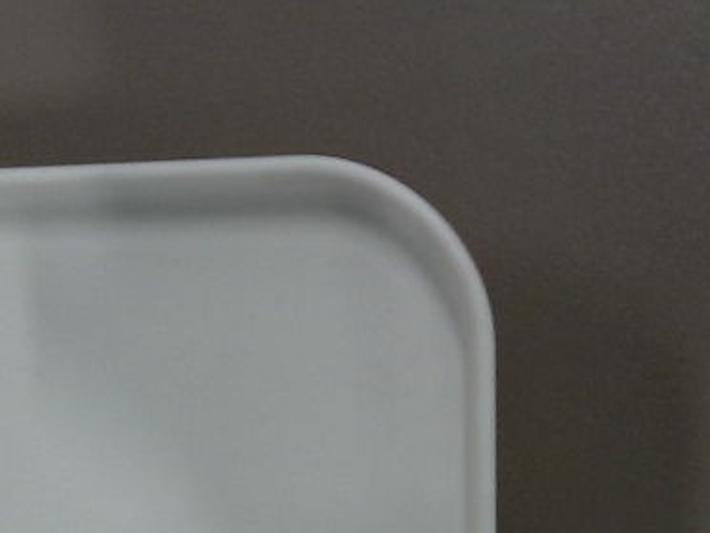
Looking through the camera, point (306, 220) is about 20 cm away.
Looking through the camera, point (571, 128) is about 18 cm away.
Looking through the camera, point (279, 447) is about 19 cm away.
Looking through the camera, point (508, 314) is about 19 cm away.
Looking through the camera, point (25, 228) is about 21 cm away.
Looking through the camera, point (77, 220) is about 21 cm away.
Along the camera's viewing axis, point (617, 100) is 18 cm out.
